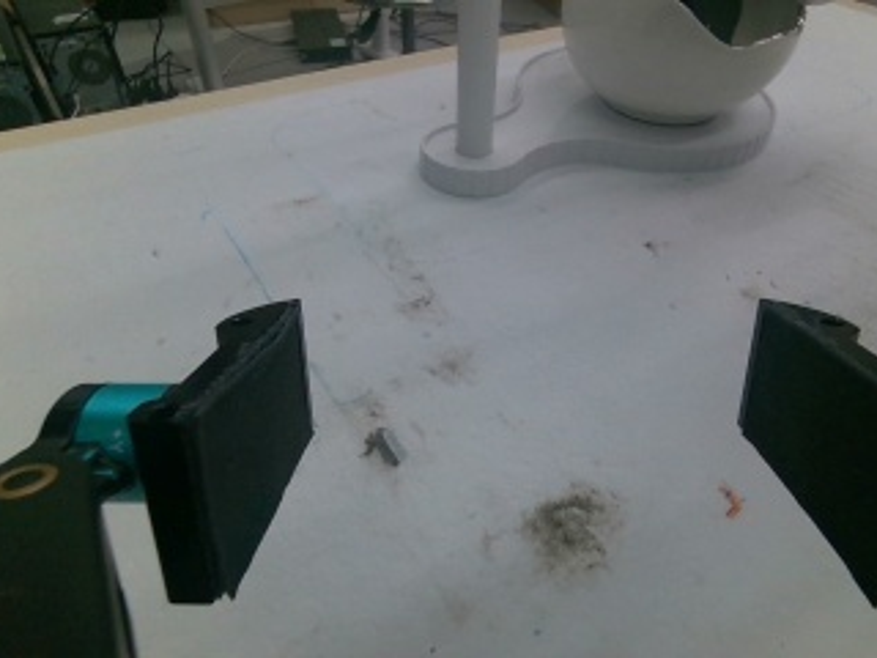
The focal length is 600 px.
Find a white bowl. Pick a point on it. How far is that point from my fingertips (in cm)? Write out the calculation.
Where the fingertips would meet: at (528, 362), depth ≈ 11.2 cm
White bowl: at (672, 64), depth ≈ 30.5 cm
Forward = object depth - fingertip depth = 30.5 - 11.2 = 19.3 cm
Right of the fingertips ≈ 9.3 cm
Down from the fingertips ≈ -14.2 cm
Straight-line distance = sqrt(forward^2 + right^2 + down^2) = sqrt(19.3^2 + 9.3^2 + (-14.2)^2) = 25.7 cm
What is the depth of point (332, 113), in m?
0.377
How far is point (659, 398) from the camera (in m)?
0.219
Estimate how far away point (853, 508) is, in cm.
8.0
